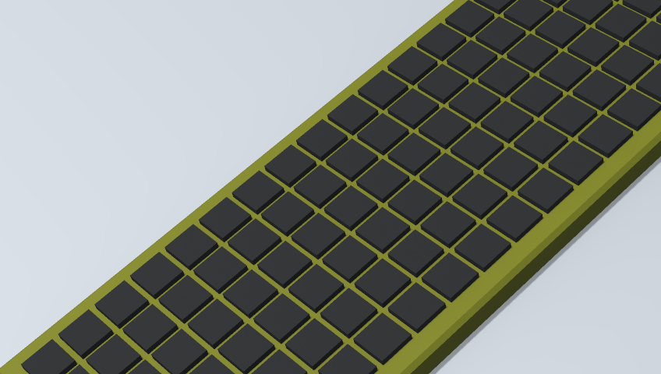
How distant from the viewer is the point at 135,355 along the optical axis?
1.861 feet

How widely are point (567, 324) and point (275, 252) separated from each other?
121 millimetres

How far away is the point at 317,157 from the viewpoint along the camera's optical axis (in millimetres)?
623

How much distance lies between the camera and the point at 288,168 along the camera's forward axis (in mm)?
619

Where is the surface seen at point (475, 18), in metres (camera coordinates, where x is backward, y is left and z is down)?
(-0.660, -0.067, -0.077)

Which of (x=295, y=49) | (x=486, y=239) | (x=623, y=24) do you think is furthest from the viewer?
(x=295, y=49)

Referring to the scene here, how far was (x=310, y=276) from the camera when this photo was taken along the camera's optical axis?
578 millimetres

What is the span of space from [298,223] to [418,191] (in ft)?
0.170

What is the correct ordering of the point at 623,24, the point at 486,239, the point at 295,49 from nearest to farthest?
the point at 486,239 < the point at 623,24 < the point at 295,49

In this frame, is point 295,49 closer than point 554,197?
No

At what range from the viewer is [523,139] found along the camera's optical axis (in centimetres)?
60.7

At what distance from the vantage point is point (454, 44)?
0.651 meters

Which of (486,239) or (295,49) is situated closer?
(486,239)

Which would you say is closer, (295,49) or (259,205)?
(259,205)

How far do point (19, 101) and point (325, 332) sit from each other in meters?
0.228

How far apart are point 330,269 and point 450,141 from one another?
80mm

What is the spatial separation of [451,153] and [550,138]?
0.042 metres

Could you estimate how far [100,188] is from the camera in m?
0.654

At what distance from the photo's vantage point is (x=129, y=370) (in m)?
0.567

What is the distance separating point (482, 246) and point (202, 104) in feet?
0.564

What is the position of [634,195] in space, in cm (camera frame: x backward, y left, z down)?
(-59.9, -12.7, 0.3)

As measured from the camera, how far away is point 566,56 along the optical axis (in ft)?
2.081

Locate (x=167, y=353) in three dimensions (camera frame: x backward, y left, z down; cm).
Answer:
(-56.5, 6.4, 6.5)
